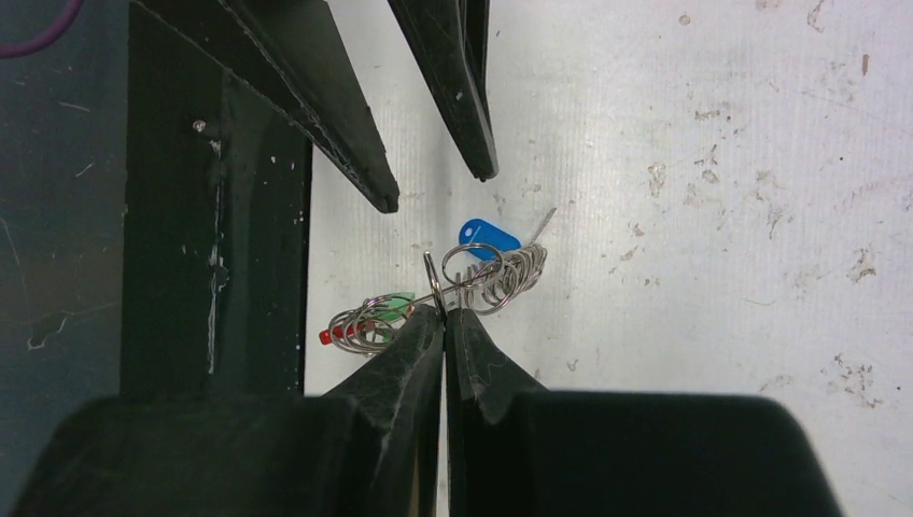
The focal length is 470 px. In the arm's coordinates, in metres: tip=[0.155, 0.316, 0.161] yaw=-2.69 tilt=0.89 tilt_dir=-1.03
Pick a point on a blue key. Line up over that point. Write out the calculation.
Blue key: pixel (477, 232)
Going straight down, the gripper lands at: (474, 289)
Error right in the picture ≈ 0.002 m
Error up in the picture ≈ 0.037 m
Picture right, in the arm's axes = (cos(yaw), sin(yaw)) = (cos(-2.69), sin(-2.69)) = (-0.900, -0.436)
Picture up, in the arm's axes = (-sin(yaw), cos(yaw)) = (0.436, -0.900)
Move = error right · picture right + error up · picture up = 0.002 · (-0.900, -0.436) + 0.037 · (0.436, -0.900) = (0.014, -0.034) m
Goal = tip + move = (0.155, 0.316) + (0.014, -0.034) = (0.169, 0.282) m
Length of the move = √(0.014² + (-0.034)²) = 0.037 m
Already lined up (within 0.02 m)? 0.037 ≥ 0.02, so no
